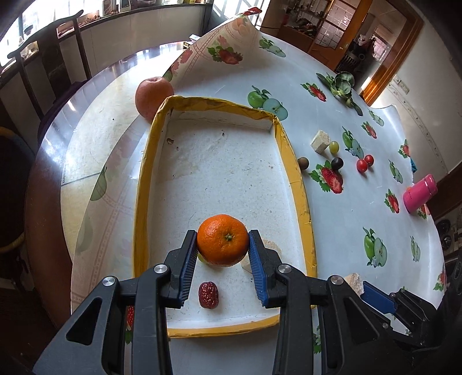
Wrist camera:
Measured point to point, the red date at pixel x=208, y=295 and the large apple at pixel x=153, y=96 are 27 cm apart.
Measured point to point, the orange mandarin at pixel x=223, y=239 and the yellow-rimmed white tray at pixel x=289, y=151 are 19 cm apart.
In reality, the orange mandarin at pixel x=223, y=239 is 3 cm wide.
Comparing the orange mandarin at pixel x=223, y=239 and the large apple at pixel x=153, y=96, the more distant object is the large apple.
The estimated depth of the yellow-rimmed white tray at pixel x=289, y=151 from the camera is 24 cm.
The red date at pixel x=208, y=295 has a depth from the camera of 15 cm.
